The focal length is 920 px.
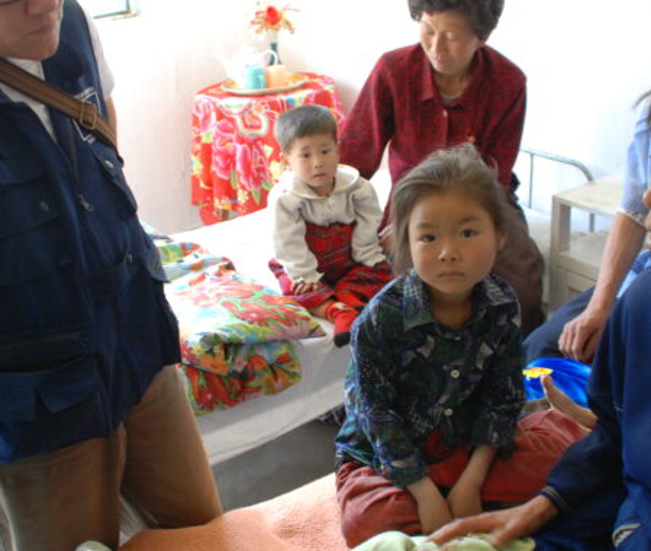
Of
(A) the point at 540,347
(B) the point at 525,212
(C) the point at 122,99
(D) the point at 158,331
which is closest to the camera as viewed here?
(D) the point at 158,331

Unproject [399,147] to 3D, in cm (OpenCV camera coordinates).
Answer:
(25, -44, 319)

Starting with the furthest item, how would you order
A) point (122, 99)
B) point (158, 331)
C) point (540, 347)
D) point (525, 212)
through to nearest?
point (122, 99), point (525, 212), point (540, 347), point (158, 331)

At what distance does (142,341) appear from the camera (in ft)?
5.81

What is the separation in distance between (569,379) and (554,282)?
1.05 meters

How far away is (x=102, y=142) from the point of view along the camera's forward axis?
170 cm

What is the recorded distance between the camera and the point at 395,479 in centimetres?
178

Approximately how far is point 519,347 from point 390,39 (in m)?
3.02

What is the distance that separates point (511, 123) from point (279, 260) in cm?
90

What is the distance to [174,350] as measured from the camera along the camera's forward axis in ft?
6.07

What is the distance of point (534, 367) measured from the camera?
8.02 feet

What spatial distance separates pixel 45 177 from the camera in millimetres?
1530

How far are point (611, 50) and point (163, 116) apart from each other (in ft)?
8.32

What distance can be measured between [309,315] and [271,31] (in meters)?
2.71

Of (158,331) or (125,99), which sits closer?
(158,331)

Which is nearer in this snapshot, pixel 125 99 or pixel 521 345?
pixel 521 345

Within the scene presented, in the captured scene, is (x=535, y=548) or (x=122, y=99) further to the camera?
(x=122, y=99)

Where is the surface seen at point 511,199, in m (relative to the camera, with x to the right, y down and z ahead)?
(0.62, -0.25, 3.09)

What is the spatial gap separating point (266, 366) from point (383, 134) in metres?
0.96

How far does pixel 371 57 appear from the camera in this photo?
4.75m

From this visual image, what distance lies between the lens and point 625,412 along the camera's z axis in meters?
1.46

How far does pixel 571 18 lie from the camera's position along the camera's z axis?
3695mm

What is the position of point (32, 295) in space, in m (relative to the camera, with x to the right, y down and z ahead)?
(-0.48, 0.03, 1.53)
